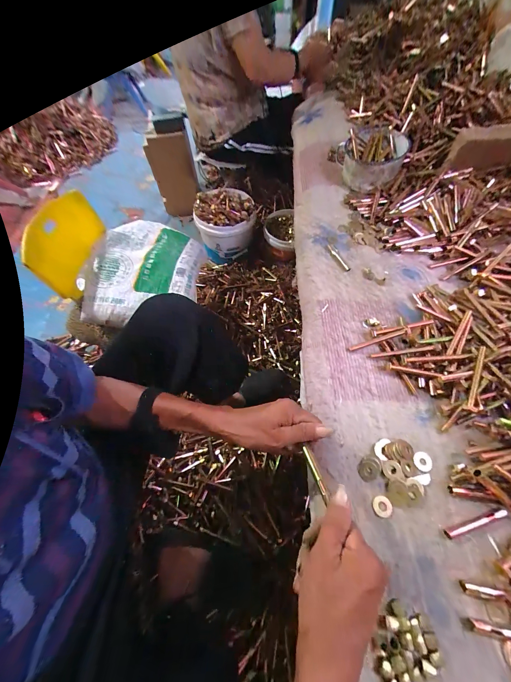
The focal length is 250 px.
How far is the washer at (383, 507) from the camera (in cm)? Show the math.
Opposite edges: (382, 495), (382, 518)
Real size ≈ 3.1 cm
Apparent size = 518 - 495 = 23 px
Depth = focal length × real size / apparent size = 250 × 3.1 / 23 = 33.7 cm
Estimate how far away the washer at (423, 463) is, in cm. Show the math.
Opposite edges: (423, 451), (423, 472)
Real size ≈ 3.0 cm
Apparent size = 472 - 451 = 21 px
Depth = focal length × real size / apparent size = 250 × 3.0 / 21 = 35.7 cm
